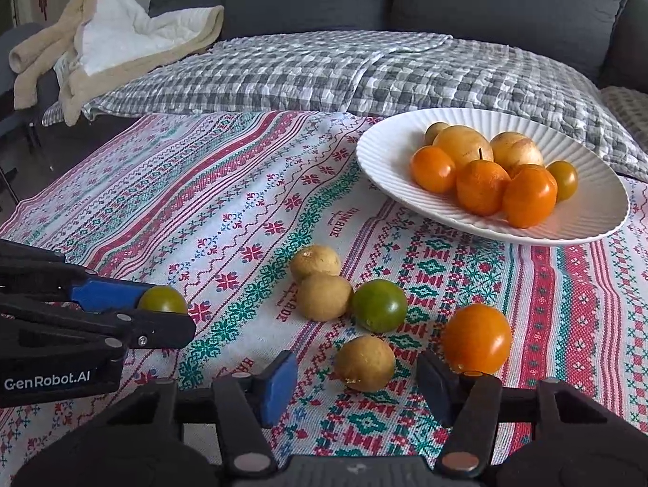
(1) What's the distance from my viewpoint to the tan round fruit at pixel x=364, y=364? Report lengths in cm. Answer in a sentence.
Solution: That's 14.4 centimeters.
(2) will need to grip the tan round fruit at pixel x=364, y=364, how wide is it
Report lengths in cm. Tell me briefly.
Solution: About 2.6 centimeters across.
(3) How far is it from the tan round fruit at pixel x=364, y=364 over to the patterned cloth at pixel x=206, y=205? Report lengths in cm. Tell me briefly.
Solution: approx 19.7 centimeters
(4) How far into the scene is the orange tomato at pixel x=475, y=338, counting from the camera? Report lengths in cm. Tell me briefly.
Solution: Around 14.7 centimeters.
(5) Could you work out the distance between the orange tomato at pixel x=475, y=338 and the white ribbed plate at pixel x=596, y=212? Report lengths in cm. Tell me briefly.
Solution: Just about 14.4 centimeters.
